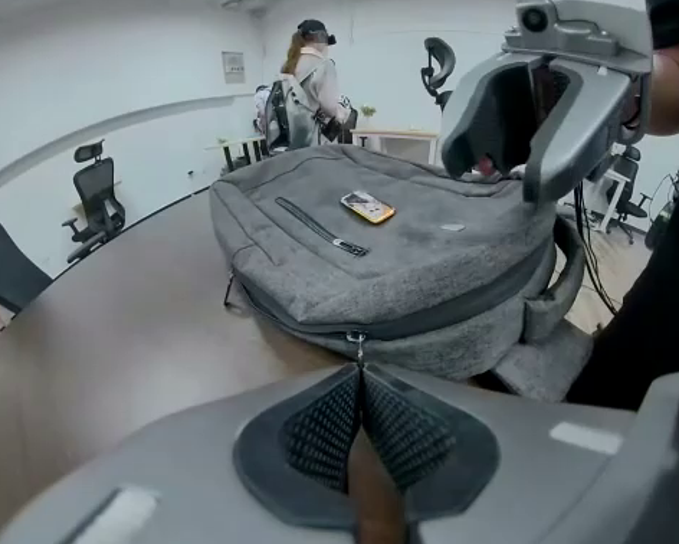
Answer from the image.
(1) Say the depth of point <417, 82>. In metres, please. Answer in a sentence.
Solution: Point <417, 82> lies at roughly 2.10 m from the camera.
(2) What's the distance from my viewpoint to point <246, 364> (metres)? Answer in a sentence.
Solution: In this image, the depth of point <246, 364> is roughly 0.16 m.
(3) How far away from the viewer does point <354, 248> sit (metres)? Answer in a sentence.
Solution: The z-distance from the camera to point <354, 248> is 0.22 m.
